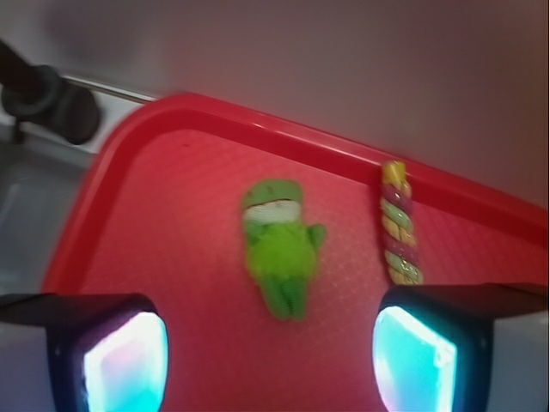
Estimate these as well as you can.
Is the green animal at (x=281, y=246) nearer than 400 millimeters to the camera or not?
Yes
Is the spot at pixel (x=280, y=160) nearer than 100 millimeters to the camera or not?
No
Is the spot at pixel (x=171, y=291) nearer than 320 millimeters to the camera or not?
Yes
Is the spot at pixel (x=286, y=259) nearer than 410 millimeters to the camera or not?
Yes
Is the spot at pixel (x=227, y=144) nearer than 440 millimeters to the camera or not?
Yes
